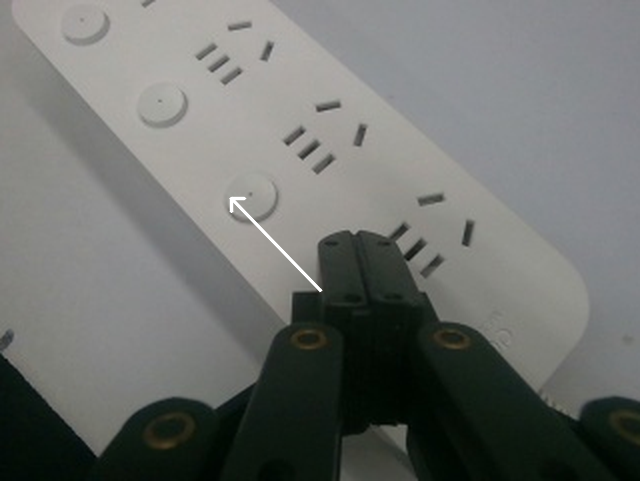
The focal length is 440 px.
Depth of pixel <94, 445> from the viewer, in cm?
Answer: 13.2 centimetres
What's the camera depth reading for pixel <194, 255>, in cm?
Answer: 15.0 centimetres
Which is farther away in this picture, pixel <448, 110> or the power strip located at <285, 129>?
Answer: Pixel <448, 110>
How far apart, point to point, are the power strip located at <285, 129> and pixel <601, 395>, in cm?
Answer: 13.2 centimetres
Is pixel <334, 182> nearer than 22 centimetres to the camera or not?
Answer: Yes
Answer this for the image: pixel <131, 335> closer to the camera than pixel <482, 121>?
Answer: Yes
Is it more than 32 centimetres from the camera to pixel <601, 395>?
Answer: No
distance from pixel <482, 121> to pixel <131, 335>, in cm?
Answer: 15.0 centimetres
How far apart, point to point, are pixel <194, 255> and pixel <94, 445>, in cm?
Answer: 6.7 centimetres
